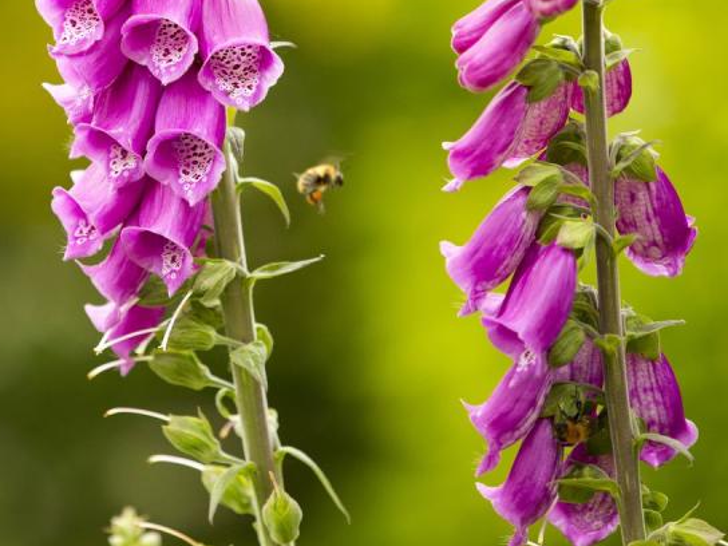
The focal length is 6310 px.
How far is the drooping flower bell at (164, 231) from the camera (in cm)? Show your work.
Edges: (205, 201), (155, 275)
True size ≈ 2.6 cm
Size in pixels = √((205 − 155)² + (275 − 201)²) = 89 px
Distance from the camera = focal length × true size ÷ size in pixels = 6310 × 2.6 ÷ 89 = 184.3 cm
